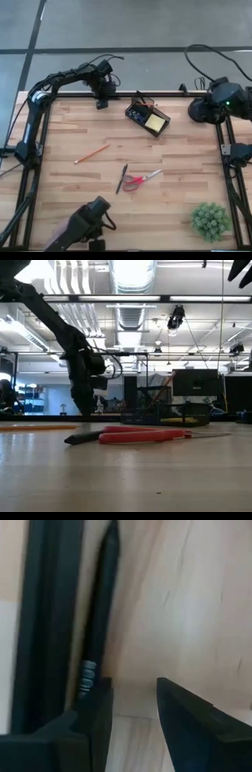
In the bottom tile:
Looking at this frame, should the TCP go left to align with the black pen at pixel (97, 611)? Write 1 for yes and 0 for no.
1

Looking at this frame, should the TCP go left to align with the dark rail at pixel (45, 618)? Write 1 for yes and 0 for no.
1

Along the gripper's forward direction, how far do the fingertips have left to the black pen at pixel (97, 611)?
0.006 m

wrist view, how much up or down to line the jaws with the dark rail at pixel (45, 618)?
Up 0.035 m

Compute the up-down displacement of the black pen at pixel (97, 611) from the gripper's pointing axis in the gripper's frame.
Up 0.036 m

